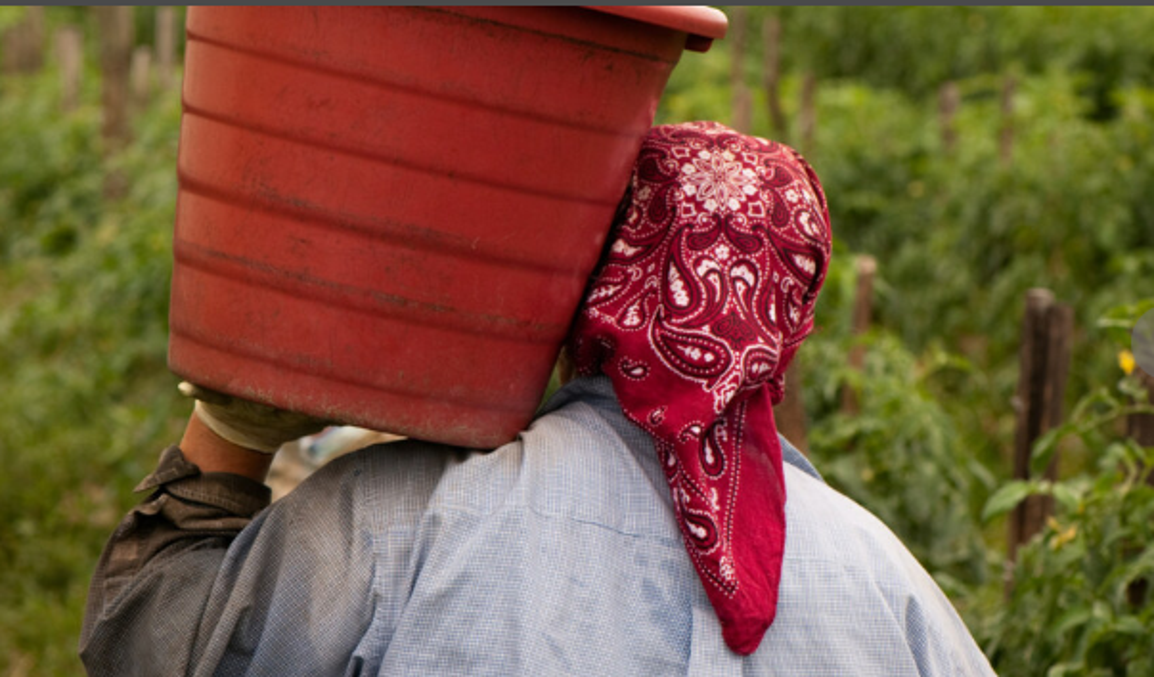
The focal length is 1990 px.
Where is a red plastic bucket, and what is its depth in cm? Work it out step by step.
Position in the image: (402, 199)
Edge pixels: (169, 345), (716, 12)
Size in the image = √((716 - 169)² + (345 - 12)²) = 640 px
Actual size ≈ 52.4 cm
Distance from the camera = focal length × actual size / size in the image = 1990 × 52.4 / 640 = 162.9 cm
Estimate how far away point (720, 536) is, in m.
1.67
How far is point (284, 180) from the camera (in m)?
1.61
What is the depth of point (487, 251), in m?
1.63
